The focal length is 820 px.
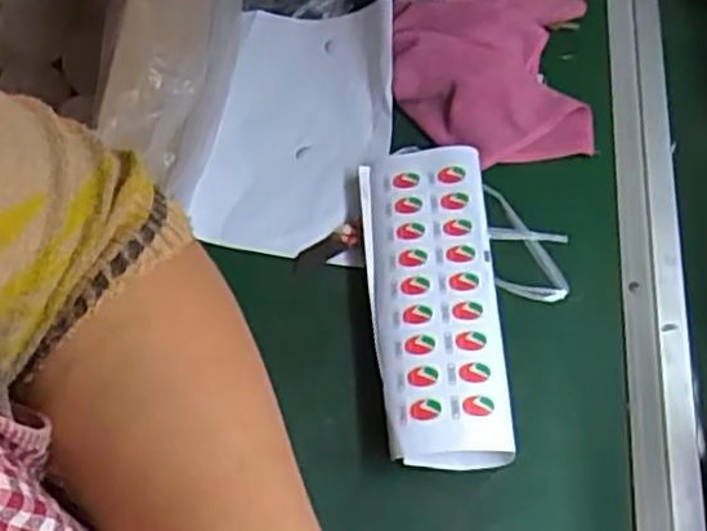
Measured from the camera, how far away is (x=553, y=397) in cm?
56.2

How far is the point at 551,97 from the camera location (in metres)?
0.654

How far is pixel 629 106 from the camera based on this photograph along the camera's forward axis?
651mm

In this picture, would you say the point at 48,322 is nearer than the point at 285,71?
Yes

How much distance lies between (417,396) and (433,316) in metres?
0.056

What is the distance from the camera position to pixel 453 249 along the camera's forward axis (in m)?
0.573

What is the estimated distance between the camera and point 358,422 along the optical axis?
1.805 ft

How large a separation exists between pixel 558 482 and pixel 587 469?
0.021 m

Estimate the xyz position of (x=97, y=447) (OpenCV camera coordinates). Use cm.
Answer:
(-8.8, 6.3, 27.9)

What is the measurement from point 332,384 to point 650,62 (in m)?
0.369

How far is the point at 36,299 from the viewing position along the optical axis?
278 mm

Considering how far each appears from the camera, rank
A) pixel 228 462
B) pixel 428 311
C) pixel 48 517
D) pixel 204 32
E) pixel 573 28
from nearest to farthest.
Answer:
pixel 48 517 → pixel 228 462 → pixel 428 311 → pixel 204 32 → pixel 573 28

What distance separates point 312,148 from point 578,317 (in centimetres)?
24.1

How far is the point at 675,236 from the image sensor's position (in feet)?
1.958

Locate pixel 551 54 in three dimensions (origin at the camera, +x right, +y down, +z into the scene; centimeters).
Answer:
(16.0, -17.0, 67.3)

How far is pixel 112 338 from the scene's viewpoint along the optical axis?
0.935 ft

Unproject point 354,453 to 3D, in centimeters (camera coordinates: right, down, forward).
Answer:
(0.1, 12.3, 54.3)

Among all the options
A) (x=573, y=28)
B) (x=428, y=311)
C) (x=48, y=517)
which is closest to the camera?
(x=48, y=517)

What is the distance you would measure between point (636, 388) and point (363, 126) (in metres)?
0.278

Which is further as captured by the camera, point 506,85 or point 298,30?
point 298,30

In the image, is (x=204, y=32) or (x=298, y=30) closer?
(x=204, y=32)

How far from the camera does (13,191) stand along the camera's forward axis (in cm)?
26.1

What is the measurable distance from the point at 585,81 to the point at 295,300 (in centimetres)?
28.9
